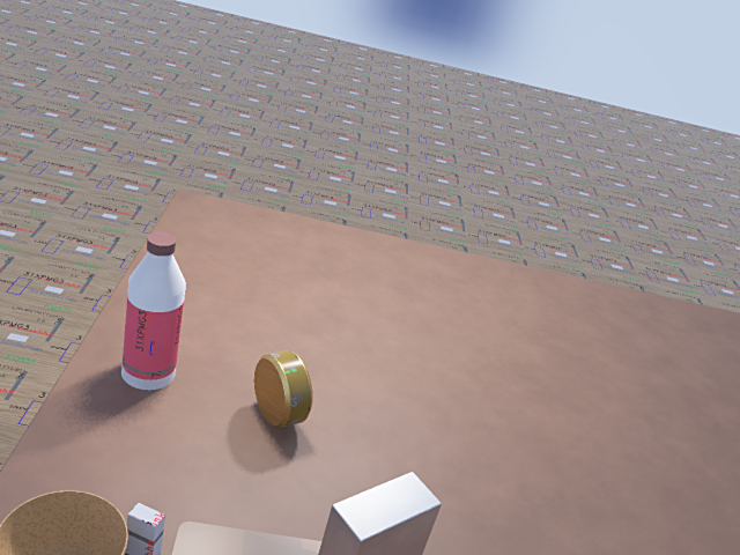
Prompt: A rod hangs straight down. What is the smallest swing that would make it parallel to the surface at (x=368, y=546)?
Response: Approximately 0 deg.

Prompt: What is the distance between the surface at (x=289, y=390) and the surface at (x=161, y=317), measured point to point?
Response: Approximately 0.16 m.

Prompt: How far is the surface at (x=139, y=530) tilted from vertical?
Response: Approximately 0 deg.

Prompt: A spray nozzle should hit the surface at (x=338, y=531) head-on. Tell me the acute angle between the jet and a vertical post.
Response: Approximately 90 deg.

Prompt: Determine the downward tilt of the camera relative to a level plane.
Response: Approximately 30 deg.

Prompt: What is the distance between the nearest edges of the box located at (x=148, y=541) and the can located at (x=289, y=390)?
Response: Approximately 0.19 m.

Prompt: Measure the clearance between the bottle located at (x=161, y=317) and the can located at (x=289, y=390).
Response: Approximately 0.09 m.

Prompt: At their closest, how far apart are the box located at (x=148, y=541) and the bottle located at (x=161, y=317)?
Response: Approximately 0.21 m.

